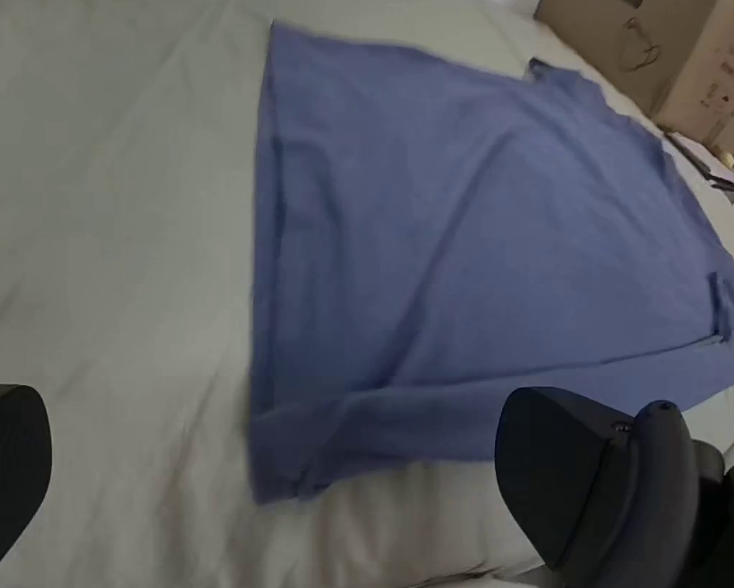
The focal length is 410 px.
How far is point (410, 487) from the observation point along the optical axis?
18.5 cm

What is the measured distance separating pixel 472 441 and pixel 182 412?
0.138 meters

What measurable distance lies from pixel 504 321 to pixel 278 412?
0.150 metres

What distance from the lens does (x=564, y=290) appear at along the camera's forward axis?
0.954ft

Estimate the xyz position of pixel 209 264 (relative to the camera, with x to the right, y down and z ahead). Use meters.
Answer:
(-0.086, -0.014, 0.215)

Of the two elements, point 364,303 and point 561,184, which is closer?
point 364,303

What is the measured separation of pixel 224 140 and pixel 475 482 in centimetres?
27.4

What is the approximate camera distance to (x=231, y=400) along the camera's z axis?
180 mm

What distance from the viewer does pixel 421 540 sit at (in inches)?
6.61

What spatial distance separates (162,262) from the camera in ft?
0.670

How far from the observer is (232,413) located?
6.94 inches

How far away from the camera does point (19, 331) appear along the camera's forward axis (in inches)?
5.97

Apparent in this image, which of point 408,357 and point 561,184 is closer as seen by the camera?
point 408,357

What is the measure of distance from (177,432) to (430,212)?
216mm

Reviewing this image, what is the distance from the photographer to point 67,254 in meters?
0.183

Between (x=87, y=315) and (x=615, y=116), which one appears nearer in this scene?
(x=87, y=315)

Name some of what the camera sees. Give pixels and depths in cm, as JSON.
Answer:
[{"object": "shirt", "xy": [444, 235], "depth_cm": 28.1}]

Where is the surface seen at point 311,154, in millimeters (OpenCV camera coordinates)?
(-40, -102, 288)
